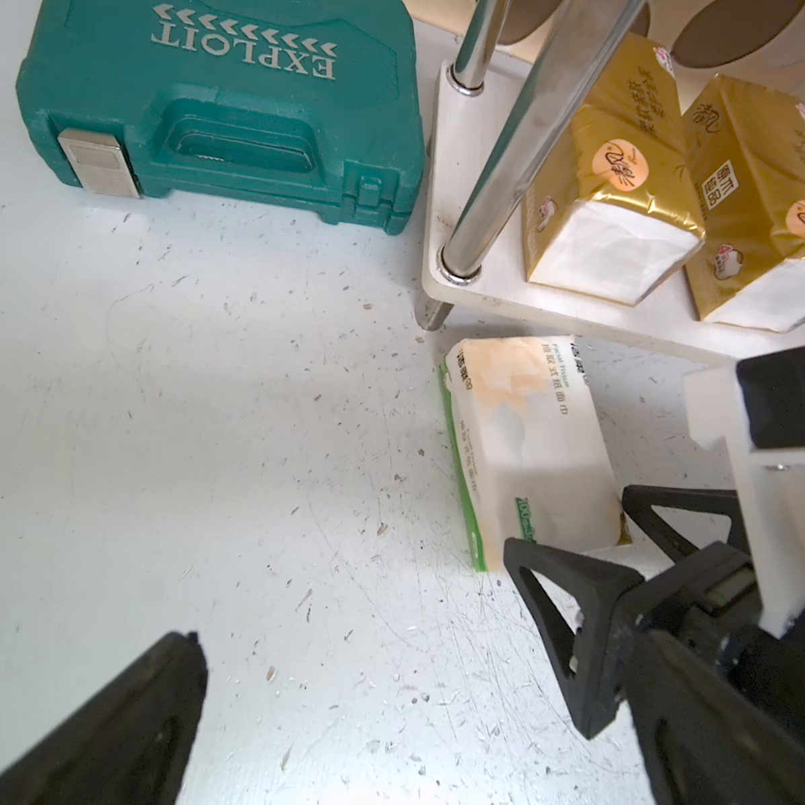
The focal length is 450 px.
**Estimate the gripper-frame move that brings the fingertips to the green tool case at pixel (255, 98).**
left by 0.106 metres, then up by 0.121 metres, then forward by 0.284 metres

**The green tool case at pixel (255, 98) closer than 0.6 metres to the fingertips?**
yes

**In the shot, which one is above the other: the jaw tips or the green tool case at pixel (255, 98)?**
the green tool case at pixel (255, 98)

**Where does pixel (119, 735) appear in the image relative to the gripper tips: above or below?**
below

